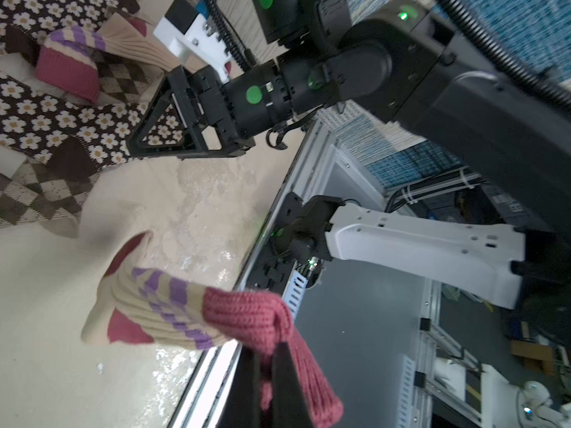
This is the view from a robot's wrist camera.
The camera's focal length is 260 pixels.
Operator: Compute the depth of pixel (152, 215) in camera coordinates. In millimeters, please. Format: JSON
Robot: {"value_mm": 361}
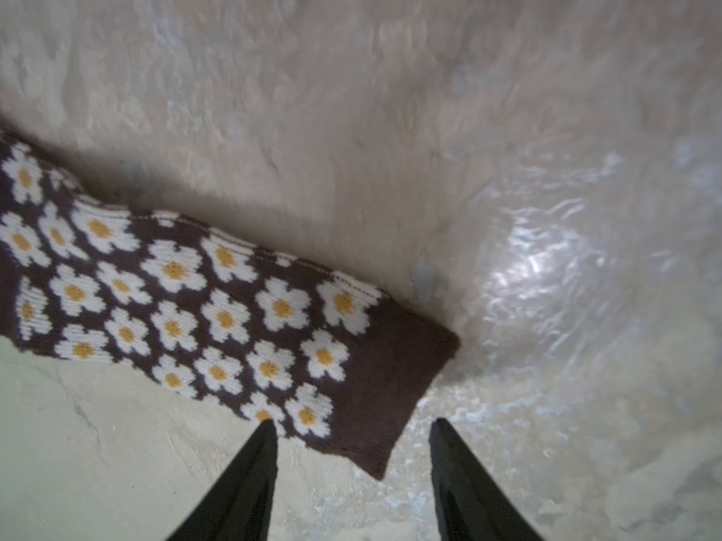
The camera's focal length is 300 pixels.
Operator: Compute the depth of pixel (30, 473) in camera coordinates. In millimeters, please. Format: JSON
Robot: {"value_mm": 193}
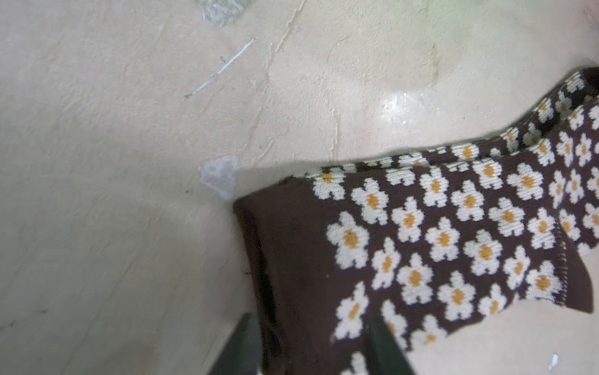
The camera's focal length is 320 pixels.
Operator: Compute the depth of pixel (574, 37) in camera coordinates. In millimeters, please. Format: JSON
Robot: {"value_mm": 231}
